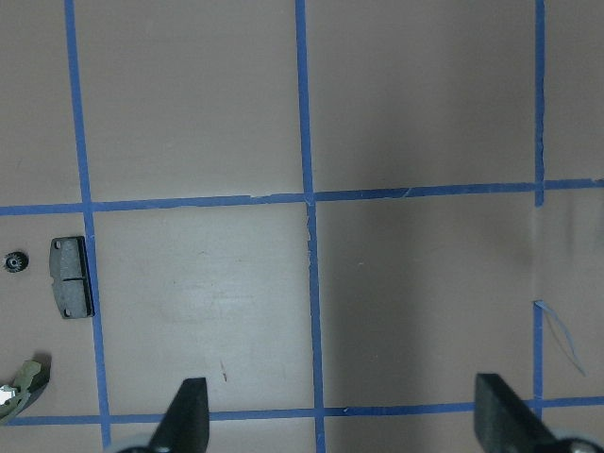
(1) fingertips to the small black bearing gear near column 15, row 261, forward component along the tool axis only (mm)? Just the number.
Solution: 308
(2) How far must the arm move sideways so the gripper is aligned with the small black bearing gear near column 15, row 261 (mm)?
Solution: left by 327
